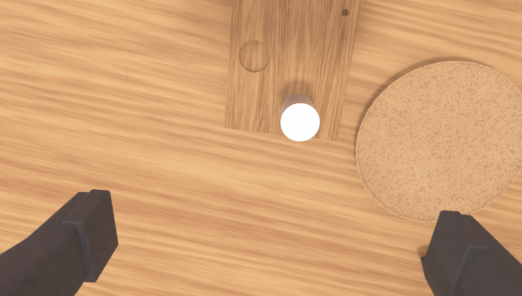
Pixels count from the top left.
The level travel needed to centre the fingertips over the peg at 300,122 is 0.019 m.
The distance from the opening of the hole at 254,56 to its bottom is 0.006 m.
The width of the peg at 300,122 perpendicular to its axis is 0.033 m.
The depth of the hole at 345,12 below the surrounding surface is 0.004 m.
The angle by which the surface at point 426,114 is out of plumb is 90 deg.
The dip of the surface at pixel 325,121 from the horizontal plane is 0 deg.
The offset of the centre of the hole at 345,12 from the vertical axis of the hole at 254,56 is 0.094 m.
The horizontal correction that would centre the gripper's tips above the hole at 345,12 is 0.105 m.
